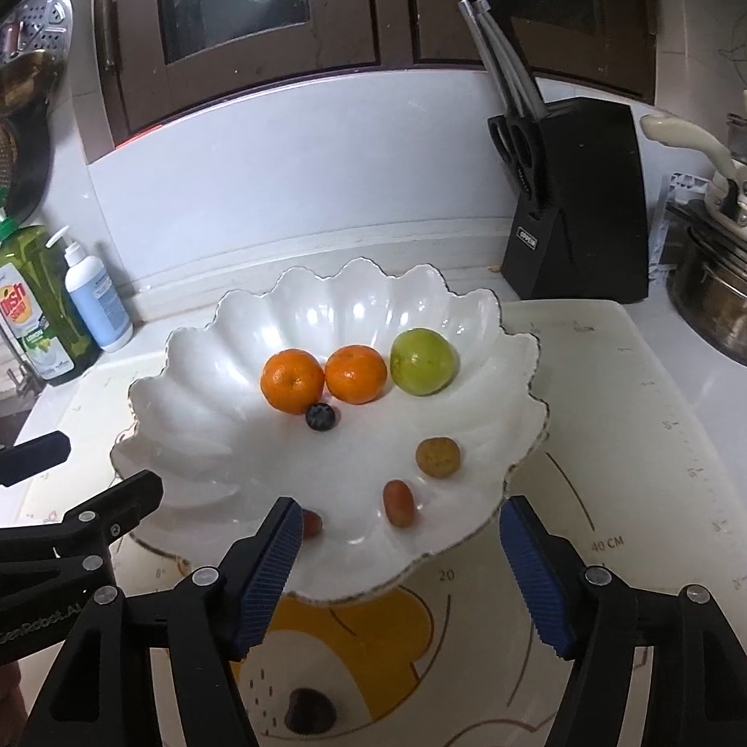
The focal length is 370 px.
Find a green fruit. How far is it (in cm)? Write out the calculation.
Pixel: (423, 363)
Opposite edges: (393, 343), (450, 381)
Span in pixels = √((450 - 393)² + (381 - 343)²) = 69 px
Actual span ≈ 4.8 cm
Depth = focal length · actual span / span in pixels = 370 · 4.8 / 69 = 25.7 cm
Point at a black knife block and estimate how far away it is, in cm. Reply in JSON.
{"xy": [587, 241], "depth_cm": 30.8}
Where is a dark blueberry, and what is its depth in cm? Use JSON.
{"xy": [320, 415], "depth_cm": 25.9}
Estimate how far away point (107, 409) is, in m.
0.31
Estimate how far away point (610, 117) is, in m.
0.21
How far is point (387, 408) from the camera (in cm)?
27.5
